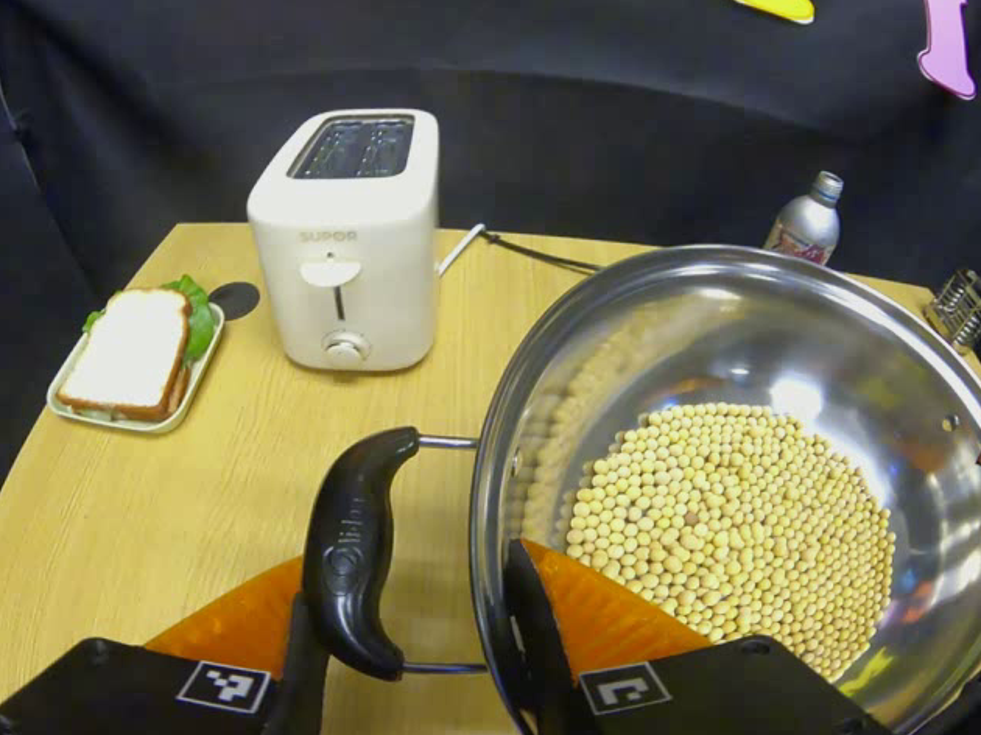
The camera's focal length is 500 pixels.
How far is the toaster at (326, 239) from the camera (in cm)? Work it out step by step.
Actual size: about 11.3 cm
Edges: (254, 239), (433, 239)
Size in pixels = 433 - 254 = 179 px
Distance = focal length * actual size / size in pixels = 500 * 11.3 / 179 = 31.6 cm
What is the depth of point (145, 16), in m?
0.387
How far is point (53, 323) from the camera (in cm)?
55.6
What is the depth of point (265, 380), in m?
0.374
